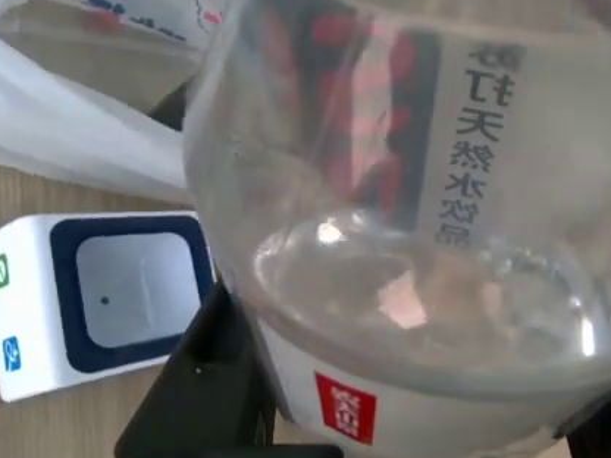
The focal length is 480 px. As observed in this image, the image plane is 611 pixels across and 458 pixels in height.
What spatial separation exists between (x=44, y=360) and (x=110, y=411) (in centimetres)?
8.1

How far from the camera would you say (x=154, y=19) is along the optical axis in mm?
391

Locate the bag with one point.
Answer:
(40, 65)

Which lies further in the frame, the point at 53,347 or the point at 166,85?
the point at 166,85

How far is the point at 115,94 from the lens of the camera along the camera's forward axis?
0.394 meters

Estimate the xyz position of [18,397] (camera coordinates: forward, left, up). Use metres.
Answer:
(0.273, 0.153, -0.091)

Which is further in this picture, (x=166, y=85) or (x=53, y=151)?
(x=166, y=85)

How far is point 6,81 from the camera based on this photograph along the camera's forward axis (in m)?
0.243

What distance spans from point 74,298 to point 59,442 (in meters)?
0.096

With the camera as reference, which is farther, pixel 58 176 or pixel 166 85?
pixel 166 85

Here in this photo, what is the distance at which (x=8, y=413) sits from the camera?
0.944 feet

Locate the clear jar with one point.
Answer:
[466, 197]

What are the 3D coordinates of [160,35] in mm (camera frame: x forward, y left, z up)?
(407, 116, 157)

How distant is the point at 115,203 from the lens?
1.175ft

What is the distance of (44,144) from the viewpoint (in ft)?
0.955

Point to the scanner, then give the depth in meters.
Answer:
[99, 292], 0.284 meters

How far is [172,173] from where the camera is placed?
0.318 metres

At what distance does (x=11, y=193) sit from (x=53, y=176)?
0.025 meters

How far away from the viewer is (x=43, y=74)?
0.795 feet

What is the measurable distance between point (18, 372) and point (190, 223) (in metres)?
0.124
